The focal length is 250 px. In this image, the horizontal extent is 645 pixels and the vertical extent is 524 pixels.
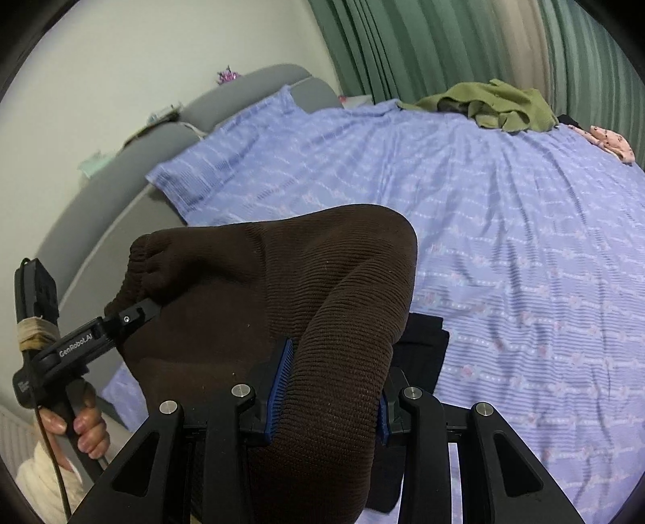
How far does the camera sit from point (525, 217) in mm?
366

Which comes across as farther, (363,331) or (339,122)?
(339,122)

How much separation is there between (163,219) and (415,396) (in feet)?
2.459

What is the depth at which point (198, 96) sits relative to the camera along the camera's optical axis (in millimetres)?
804

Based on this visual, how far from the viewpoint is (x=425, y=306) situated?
0.350 metres

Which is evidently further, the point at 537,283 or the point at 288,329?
the point at 537,283

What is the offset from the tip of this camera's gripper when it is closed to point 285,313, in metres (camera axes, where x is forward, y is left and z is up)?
(0.020, 0.026, 0.015)

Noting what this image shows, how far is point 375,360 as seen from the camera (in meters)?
0.087

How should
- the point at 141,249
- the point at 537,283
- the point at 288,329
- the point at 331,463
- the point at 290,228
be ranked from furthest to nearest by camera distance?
the point at 537,283, the point at 141,249, the point at 290,228, the point at 288,329, the point at 331,463

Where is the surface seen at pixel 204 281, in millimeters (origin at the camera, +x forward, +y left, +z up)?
(183, 97, -3)

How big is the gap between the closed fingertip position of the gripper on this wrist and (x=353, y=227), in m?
0.072

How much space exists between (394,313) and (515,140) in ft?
2.932

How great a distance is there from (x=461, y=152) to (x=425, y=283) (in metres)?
0.475

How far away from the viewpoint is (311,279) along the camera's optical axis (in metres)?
0.143

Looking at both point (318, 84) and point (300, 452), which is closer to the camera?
point (300, 452)

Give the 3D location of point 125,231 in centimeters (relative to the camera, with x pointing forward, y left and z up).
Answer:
(52.8, 56.8, 13.1)

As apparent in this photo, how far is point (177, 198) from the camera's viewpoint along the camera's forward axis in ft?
1.930

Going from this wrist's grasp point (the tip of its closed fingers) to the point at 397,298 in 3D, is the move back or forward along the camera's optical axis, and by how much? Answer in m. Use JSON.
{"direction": "back", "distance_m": 0.019}

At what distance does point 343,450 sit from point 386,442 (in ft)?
0.046

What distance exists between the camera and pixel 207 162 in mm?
616

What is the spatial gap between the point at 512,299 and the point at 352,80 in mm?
1994

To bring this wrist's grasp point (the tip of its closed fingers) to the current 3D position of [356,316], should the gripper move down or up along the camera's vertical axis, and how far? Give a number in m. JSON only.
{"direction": "up", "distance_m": 0.021}

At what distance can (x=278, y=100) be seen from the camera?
0.790m

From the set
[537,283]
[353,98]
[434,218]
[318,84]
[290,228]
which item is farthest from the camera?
[353,98]

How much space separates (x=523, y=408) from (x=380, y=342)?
0.982 ft

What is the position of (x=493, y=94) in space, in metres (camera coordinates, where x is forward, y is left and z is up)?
(0.644, -0.695, 0.766)

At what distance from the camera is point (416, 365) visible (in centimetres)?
22.3
